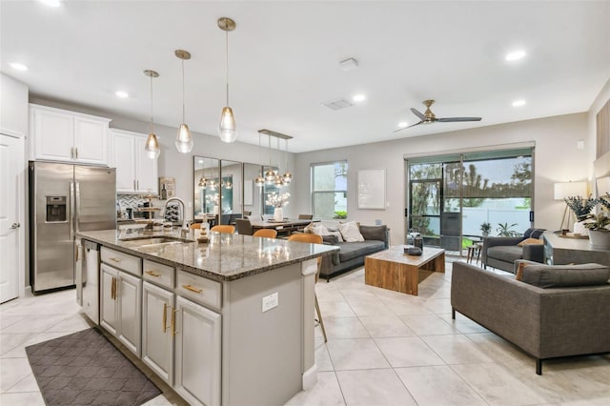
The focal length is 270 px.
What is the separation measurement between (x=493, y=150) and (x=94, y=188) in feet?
24.0

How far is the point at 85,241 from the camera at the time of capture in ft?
9.38

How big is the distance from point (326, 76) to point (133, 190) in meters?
3.86

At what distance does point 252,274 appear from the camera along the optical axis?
147cm

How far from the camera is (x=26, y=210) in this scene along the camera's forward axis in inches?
147

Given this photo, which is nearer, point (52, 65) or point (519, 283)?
point (519, 283)

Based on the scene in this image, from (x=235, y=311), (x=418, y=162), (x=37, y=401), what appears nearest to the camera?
(x=235, y=311)

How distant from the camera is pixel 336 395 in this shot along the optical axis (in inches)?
72.2

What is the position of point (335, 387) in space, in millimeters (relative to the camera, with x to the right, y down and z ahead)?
(217, 1290, 1911)

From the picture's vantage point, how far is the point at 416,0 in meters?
2.14

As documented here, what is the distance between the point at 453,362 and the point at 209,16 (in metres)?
3.49

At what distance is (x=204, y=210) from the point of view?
20.5 feet

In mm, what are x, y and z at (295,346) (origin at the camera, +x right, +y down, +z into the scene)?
(-60, 954, 1816)

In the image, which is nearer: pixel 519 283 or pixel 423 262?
pixel 519 283

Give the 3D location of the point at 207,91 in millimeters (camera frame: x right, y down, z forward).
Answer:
(-1382, -1584, 3863)

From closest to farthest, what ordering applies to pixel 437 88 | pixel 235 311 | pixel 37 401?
pixel 235 311, pixel 37 401, pixel 437 88

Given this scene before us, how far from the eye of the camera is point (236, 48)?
9.07 feet

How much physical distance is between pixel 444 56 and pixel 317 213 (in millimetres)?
5958

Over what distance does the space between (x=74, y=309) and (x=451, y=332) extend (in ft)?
13.9

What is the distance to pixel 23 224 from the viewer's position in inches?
146

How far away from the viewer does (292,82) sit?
358 cm

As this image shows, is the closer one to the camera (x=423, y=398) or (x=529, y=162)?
(x=423, y=398)

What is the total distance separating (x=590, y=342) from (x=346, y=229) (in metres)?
3.96
